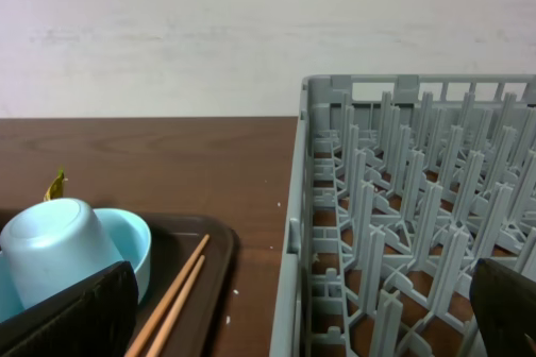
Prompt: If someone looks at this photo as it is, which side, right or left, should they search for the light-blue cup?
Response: left

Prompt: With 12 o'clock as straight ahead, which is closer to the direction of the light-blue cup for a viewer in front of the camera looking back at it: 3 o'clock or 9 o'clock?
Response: 3 o'clock

